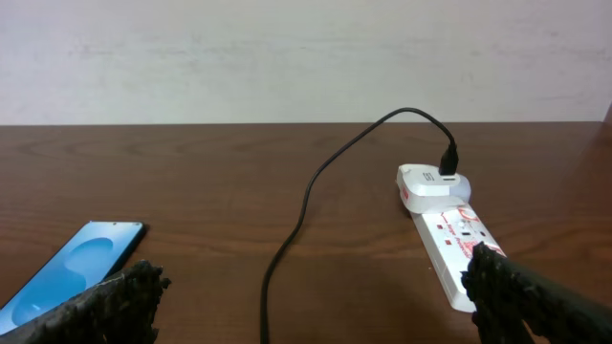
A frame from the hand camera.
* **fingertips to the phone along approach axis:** 17.7 cm
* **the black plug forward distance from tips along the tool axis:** 23.3 cm
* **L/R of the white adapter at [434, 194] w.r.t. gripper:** right
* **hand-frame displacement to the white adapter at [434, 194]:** right 13.5 cm, then down 8.5 cm, then forward 21.2 cm
